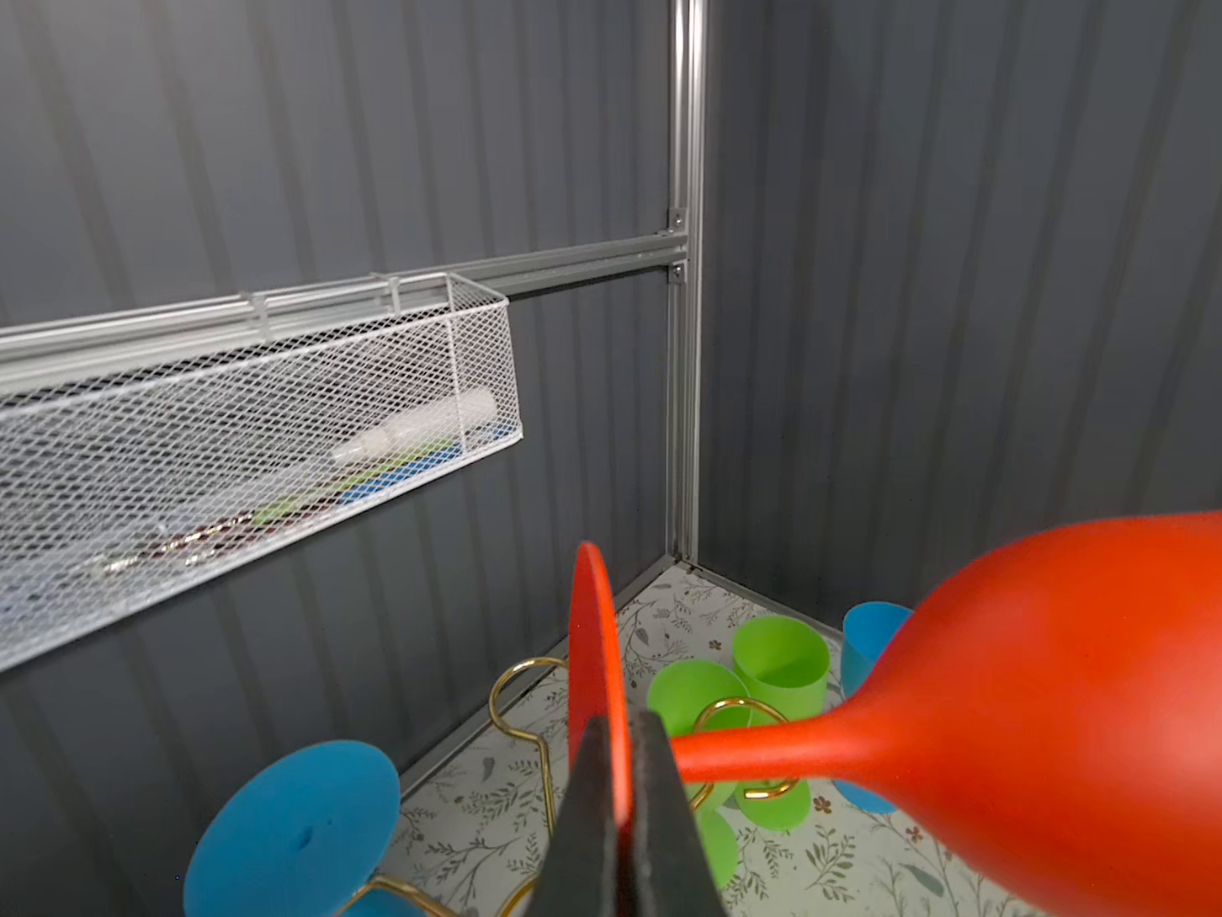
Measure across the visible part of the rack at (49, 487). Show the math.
Real size ≈ 16.2 cm
Edges: (70, 322), (186, 588)
Apparent size = √((186 − 70)² + (588 − 322)²) = 290 px
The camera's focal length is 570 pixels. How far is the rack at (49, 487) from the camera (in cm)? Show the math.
Depth = focal length × real size ÷ apparent size = 570 × 16.2 ÷ 290 = 31.8 cm
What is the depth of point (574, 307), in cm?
65.9
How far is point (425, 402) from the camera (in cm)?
42.5
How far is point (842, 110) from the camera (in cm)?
61.1
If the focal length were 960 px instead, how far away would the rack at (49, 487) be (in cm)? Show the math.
Depth = focal length × real size ÷ apparent size = 960 × 16.2 ÷ 290 = 53.6 cm
